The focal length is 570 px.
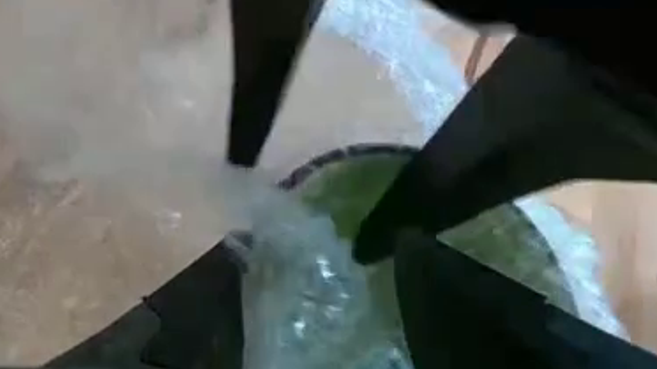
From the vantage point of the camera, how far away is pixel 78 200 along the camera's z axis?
0.687 feet

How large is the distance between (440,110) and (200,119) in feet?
0.417

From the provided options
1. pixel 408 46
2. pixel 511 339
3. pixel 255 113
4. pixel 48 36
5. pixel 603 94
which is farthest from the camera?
pixel 408 46

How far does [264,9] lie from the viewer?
0.135 metres

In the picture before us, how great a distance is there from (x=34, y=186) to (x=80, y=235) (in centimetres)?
2.6

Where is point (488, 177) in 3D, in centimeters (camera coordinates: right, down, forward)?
(3.6, -0.2, 13.8)

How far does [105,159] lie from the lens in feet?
0.722

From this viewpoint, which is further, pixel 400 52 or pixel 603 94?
pixel 400 52

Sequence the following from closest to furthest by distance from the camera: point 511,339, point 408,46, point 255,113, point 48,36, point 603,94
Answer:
point 511,339, point 603,94, point 255,113, point 48,36, point 408,46

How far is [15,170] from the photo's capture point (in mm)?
204

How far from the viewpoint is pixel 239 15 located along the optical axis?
0.454 feet

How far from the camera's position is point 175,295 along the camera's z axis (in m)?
0.077

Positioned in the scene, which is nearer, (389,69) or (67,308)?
(67,308)

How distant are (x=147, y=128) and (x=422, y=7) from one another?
178 millimetres

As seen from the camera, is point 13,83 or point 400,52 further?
point 400,52

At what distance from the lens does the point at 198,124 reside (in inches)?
9.60

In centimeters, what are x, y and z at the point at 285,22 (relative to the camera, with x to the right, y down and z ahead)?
(-1.1, -3.9, 13.6)

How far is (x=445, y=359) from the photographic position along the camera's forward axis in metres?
0.087

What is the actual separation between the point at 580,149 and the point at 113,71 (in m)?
0.187

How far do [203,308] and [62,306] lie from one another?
145mm

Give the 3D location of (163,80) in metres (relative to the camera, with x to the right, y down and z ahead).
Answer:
(-0.073, -0.046, 0.246)

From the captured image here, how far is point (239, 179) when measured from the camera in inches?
9.50

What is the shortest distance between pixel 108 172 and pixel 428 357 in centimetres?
16.5
